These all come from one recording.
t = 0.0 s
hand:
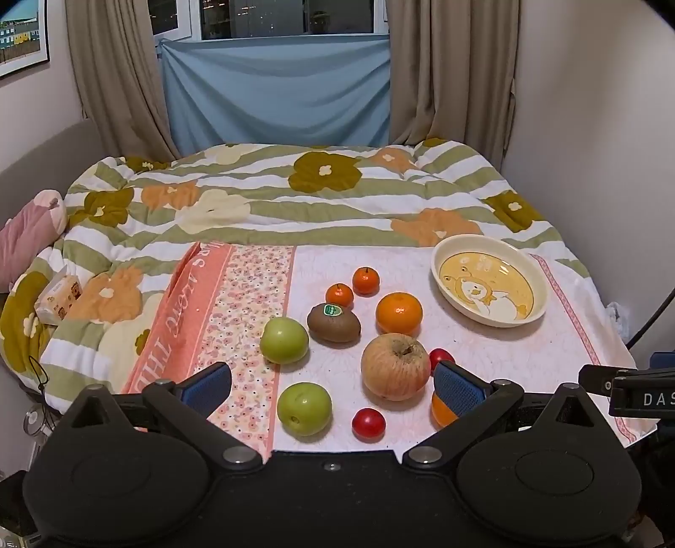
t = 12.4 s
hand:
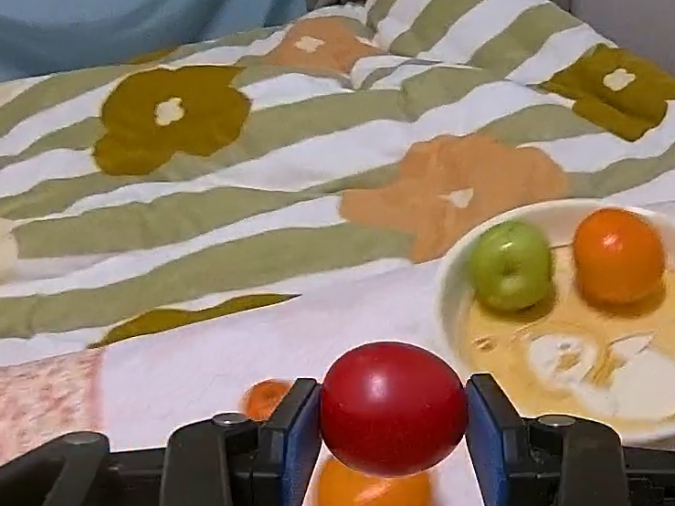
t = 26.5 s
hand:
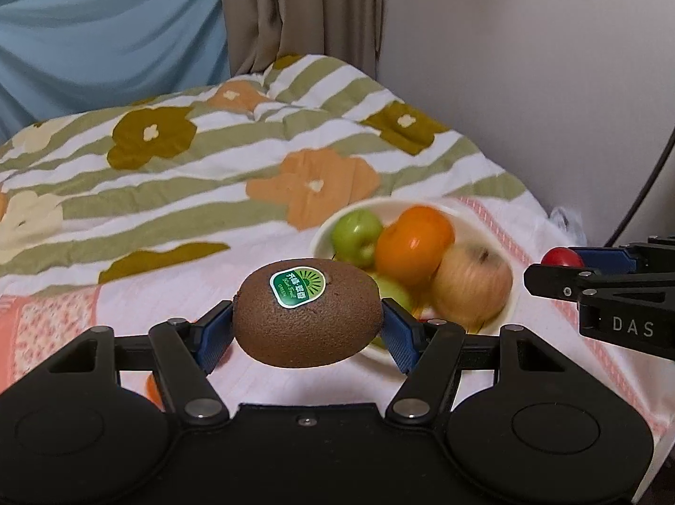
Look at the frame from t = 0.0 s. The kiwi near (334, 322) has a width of 0.044 meters.
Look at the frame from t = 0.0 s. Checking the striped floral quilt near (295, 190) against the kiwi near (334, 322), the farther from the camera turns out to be the striped floral quilt.
